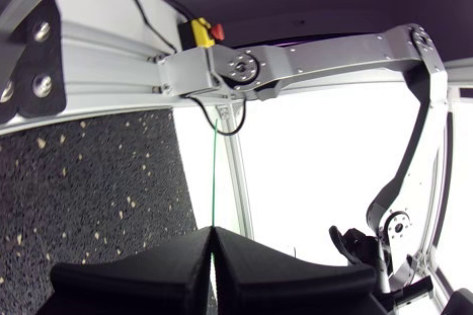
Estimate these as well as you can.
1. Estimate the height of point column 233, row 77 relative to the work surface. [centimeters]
11.1 centimeters
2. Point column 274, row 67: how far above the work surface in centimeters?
16.2 centimeters
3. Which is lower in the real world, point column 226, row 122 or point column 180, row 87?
Point column 226, row 122
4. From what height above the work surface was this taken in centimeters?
15.6 centimeters
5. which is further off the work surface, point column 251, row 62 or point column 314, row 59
Point column 314, row 59
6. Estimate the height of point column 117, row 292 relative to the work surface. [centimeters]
12.4 centimeters
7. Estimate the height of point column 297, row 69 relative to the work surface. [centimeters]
18.9 centimeters
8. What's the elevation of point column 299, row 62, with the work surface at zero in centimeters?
19.5 centimeters
